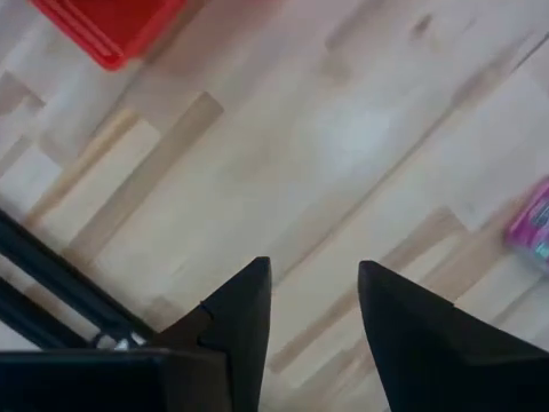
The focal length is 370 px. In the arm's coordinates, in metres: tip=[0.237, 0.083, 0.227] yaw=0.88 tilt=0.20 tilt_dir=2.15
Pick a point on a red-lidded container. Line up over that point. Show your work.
Red-lidded container: pixel (114, 28)
Spot straight below the gripper: (279, 191)
Gap right in the picture ≈ -0.131 m
Gap up in the picture ≈ 0.135 m
Picture right, in the arm's axes = (cos(yaw), sin(yaw)) = (cos(0.88), sin(0.88)) = (0.637, 0.771)
Picture up, in the arm's axes = (-sin(yaw), cos(yaw)) = (-0.771, 0.637)
Move = gap right × picture right + gap up × picture up = -0.131 × (0.637, 0.771) + 0.135 × (-0.771, 0.637) = (-0.188, -0.015) m
Target = tip + move = (0.237, 0.083) + (-0.188, -0.015) = (0.049, 0.068) m
Distance to move = √((-0.188)² + (-0.015)²) = 0.189 m
Lined up already (within 0.02 m)? 0.189 ≥ 0.02, so no
